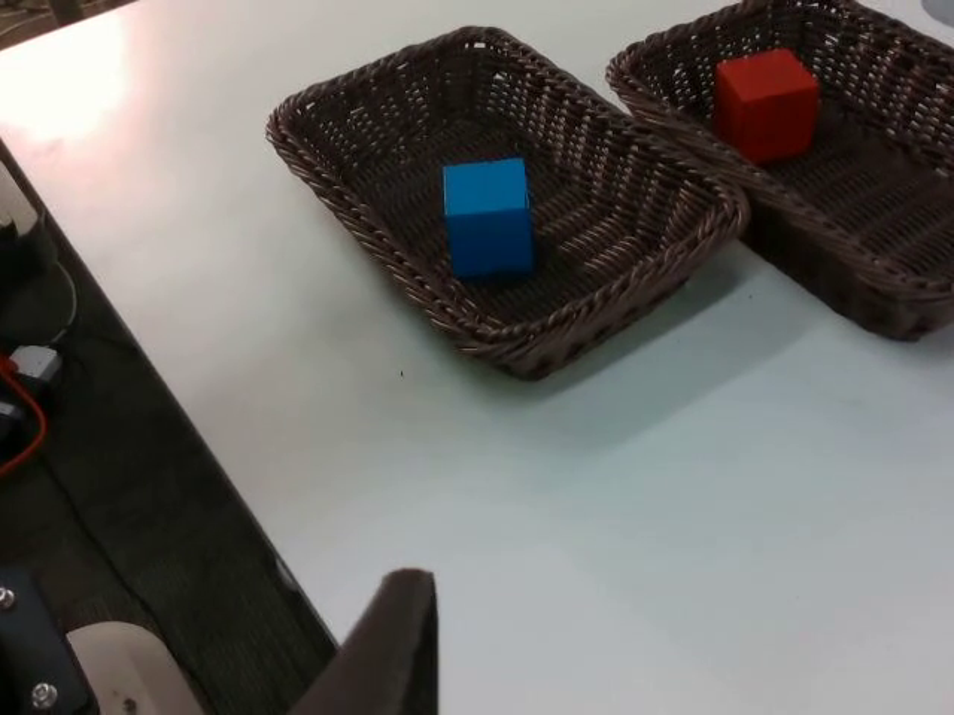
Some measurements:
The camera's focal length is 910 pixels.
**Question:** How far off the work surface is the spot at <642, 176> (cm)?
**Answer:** roughly 4.3 cm

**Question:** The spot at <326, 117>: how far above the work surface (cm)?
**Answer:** roughly 4.7 cm

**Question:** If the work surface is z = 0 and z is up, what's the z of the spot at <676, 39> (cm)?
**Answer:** roughly 6.8 cm

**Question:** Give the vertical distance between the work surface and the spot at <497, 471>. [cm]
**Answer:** roughly 0.0 cm

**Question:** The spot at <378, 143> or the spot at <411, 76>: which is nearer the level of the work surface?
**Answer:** the spot at <378, 143>

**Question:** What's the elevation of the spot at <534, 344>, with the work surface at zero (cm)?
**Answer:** roughly 5.3 cm

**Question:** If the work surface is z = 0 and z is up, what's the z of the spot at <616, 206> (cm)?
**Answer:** roughly 1.8 cm

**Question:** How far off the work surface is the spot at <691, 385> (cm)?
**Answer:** roughly 0.0 cm

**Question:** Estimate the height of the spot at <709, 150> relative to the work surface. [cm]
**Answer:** roughly 6.7 cm

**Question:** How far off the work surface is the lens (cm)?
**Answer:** roughly 38.9 cm

